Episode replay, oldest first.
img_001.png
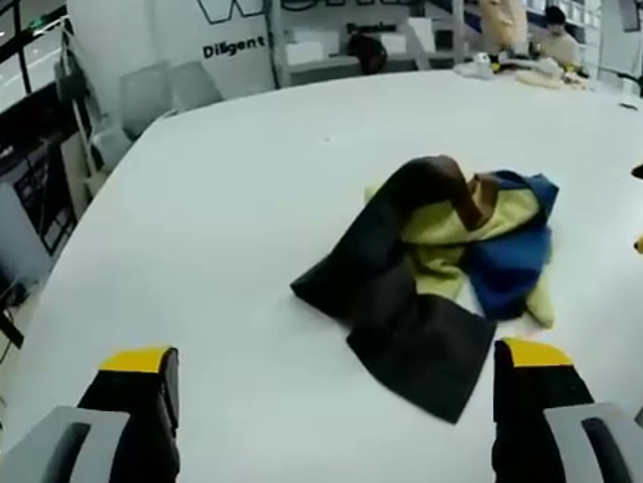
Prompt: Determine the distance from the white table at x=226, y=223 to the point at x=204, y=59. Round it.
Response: roughly 244 cm

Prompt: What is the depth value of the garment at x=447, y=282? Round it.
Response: Estimated at 25 cm.

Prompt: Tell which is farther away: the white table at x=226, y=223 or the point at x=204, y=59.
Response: That's the point at x=204, y=59.

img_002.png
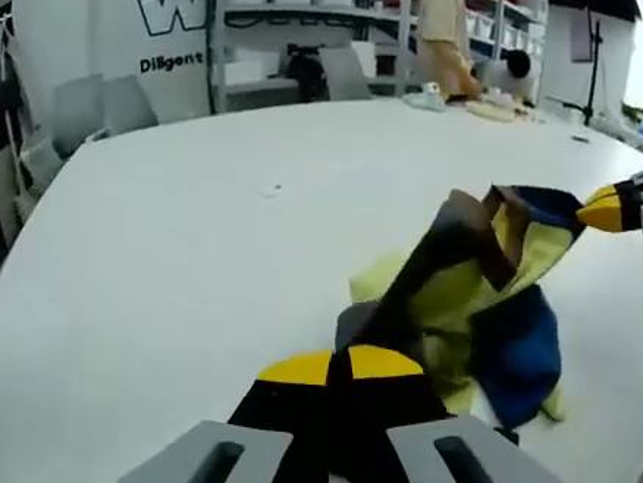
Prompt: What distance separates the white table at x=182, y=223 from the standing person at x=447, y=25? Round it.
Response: Straight line: 137 cm.

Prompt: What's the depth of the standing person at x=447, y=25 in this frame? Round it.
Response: Roughly 106 cm.

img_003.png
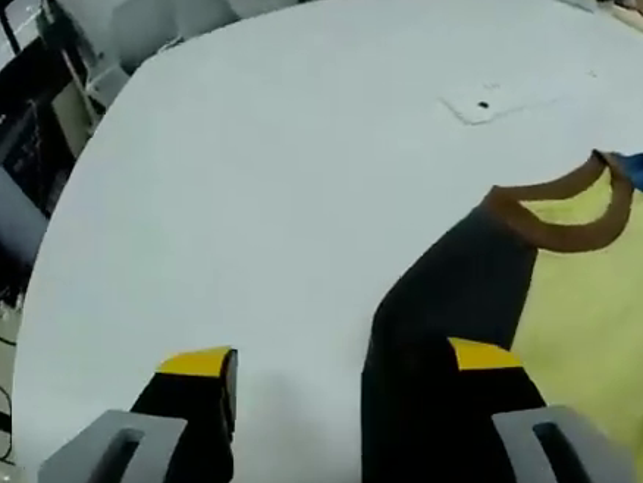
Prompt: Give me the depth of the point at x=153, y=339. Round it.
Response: 17 cm, roughly.

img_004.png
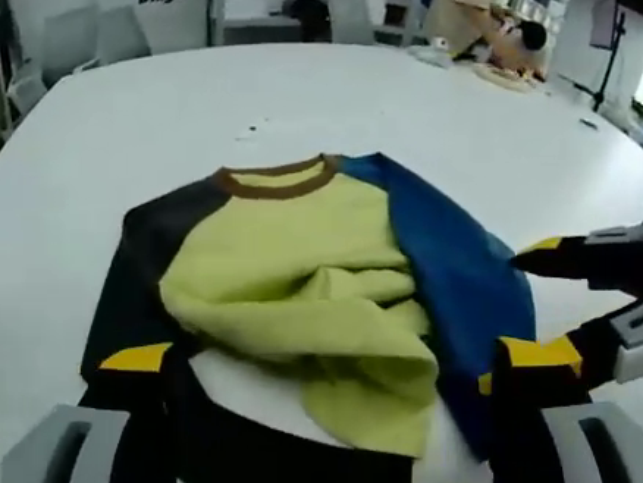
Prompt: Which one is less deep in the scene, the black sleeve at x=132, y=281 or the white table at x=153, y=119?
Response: Closer: the black sleeve

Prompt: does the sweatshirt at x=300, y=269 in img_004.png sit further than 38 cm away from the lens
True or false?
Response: false

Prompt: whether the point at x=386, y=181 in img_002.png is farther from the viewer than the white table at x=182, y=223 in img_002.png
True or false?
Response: true

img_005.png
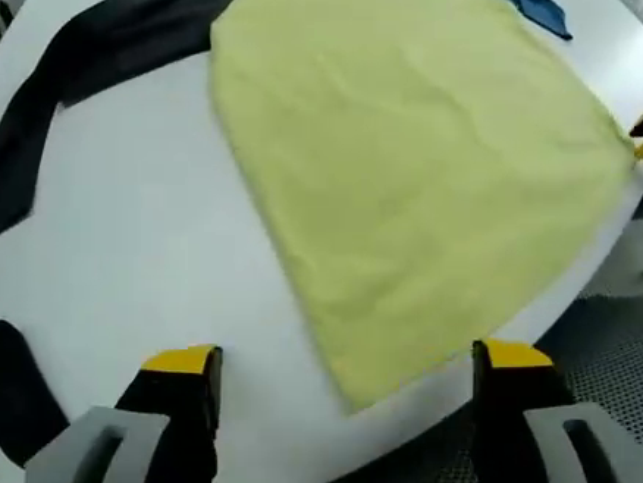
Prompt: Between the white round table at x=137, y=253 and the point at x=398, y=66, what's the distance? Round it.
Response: Close to 20 cm.

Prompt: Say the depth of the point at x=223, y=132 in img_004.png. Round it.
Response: Its depth is about 39 cm.

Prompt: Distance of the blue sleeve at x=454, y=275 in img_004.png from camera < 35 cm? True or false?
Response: true

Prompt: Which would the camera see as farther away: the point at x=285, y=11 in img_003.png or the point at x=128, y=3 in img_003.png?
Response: That's the point at x=128, y=3 in img_003.png.

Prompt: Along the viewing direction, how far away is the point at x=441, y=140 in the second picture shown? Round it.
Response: Looks like 72 cm.

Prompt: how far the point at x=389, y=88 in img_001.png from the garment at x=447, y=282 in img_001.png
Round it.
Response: It's about 78 cm.

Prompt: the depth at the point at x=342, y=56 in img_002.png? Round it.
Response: About 169 cm.

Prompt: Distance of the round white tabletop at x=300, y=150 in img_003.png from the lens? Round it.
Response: Roughly 24 cm.

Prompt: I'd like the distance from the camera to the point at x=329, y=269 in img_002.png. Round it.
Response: It's 33 cm away.

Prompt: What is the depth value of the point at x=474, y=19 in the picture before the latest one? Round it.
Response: Its depth is about 95 cm.

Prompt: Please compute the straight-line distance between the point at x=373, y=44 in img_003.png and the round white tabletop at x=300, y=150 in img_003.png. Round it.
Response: Around 23 cm.

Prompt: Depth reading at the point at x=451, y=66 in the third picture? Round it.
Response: 28 cm or so.

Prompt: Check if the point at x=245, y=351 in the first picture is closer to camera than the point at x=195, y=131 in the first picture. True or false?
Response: true

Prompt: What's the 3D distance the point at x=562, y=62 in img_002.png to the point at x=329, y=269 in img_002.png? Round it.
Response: About 519 cm apart.

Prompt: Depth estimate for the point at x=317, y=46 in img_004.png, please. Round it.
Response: I'd estimate 85 cm.

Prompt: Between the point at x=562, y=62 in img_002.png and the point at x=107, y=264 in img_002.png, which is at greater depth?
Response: The point at x=562, y=62 in img_002.png is deeper.

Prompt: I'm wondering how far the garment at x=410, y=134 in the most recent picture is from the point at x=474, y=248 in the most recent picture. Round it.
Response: They're about 8 cm apart.

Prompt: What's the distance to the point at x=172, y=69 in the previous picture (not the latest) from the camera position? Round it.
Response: 59 cm.

